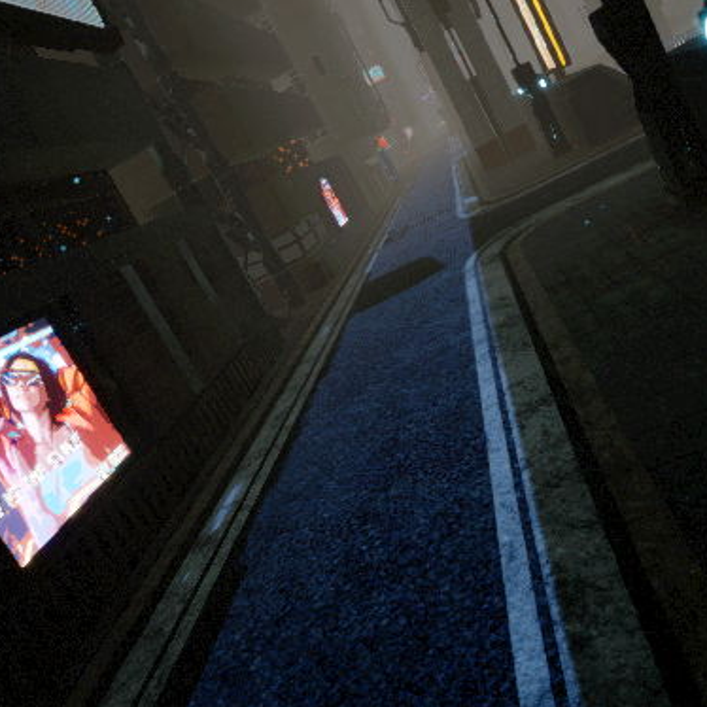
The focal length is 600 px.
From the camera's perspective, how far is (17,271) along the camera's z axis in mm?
7109

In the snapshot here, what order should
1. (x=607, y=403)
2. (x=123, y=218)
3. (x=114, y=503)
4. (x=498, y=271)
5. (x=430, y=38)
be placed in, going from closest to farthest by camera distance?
(x=607, y=403) → (x=114, y=503) → (x=498, y=271) → (x=123, y=218) → (x=430, y=38)

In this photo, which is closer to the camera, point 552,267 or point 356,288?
point 552,267

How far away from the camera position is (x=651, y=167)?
11115 millimetres

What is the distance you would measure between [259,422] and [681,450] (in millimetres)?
6566

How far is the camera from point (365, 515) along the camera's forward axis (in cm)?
567

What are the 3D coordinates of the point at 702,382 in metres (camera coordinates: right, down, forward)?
(2.73, 0.20, 4.75)

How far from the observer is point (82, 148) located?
9453 millimetres

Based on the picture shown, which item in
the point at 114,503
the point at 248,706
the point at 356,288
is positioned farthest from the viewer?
the point at 356,288

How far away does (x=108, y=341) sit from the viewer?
8028mm

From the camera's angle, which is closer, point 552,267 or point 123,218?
point 552,267

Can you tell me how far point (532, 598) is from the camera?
12.7ft

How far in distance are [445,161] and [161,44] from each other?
27861mm

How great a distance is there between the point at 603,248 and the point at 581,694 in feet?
22.0

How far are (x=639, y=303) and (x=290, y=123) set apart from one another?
17.8 m

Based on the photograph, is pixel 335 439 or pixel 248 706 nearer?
pixel 248 706

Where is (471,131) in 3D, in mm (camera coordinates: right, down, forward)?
(4601, -8677, 22299)

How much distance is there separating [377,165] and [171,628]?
3896 cm

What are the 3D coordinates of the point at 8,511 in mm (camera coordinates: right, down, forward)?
(-3202, 1404, 6029)

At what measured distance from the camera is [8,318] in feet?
22.2

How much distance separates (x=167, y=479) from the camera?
8.12m

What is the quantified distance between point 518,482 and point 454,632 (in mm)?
1325

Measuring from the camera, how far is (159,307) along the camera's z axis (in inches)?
368
